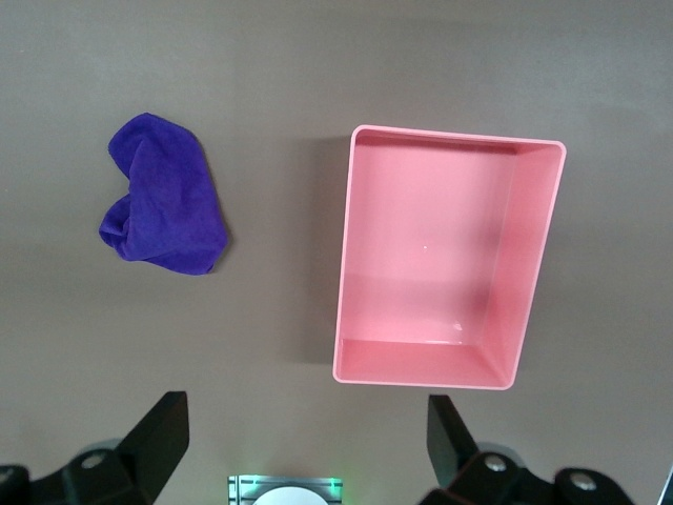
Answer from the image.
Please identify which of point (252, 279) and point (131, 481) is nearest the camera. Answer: Point (131, 481)
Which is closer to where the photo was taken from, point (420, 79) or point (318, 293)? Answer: Point (420, 79)
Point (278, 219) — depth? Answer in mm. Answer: 564 mm
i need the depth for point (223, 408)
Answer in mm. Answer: 652 mm
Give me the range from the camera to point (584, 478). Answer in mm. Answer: 95 mm
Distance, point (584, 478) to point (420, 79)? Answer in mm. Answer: 505 mm
